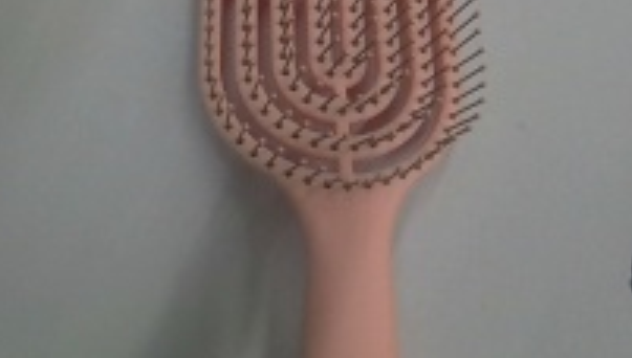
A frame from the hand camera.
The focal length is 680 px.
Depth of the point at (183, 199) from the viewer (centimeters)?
Estimated at 18.4 centimeters.

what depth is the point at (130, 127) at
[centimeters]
18.4 centimeters, roughly.

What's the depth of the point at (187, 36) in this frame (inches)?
Maybe 7.5 inches.

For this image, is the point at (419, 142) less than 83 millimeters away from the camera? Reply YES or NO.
NO

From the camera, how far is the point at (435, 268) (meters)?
Close to 0.193 meters.

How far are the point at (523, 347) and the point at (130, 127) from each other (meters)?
The distance is about 0.122 meters.

